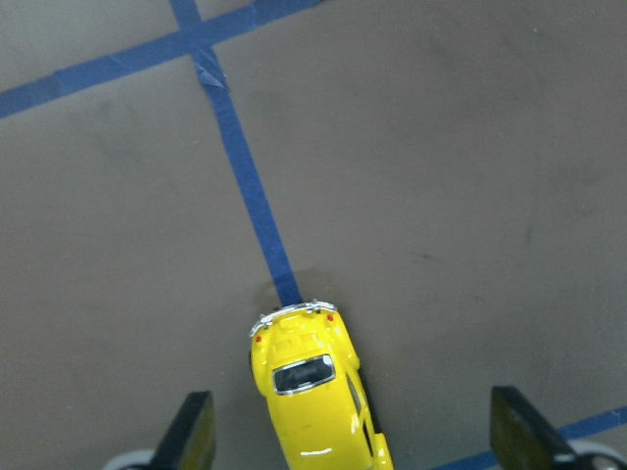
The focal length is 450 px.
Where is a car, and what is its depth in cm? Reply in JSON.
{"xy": [306, 364], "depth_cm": 18.9}
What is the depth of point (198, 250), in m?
0.21
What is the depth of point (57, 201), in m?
0.20
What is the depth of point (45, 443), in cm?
22.8
